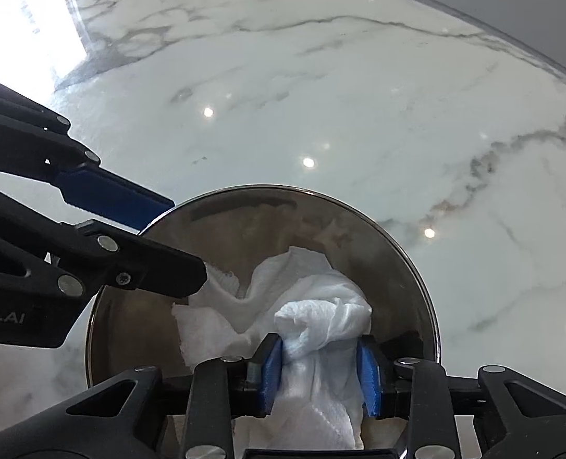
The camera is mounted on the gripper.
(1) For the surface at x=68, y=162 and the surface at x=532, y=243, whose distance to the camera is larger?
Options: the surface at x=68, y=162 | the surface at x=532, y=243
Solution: the surface at x=532, y=243
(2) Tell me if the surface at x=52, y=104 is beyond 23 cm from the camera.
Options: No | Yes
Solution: Yes
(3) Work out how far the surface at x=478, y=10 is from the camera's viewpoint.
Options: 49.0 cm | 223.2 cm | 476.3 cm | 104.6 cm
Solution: 104.6 cm
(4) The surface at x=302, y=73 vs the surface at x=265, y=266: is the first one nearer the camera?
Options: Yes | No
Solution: No
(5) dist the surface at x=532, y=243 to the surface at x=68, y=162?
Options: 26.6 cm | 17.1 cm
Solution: 26.6 cm
